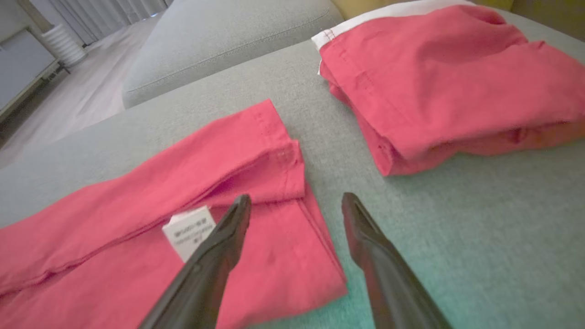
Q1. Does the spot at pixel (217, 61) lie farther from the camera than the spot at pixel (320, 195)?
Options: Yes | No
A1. Yes

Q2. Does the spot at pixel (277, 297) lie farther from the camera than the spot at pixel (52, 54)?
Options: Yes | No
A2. No

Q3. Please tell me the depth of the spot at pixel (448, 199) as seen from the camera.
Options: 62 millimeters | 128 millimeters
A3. 128 millimeters

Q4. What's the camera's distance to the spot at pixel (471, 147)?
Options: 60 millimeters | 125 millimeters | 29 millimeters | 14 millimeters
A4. 125 millimeters

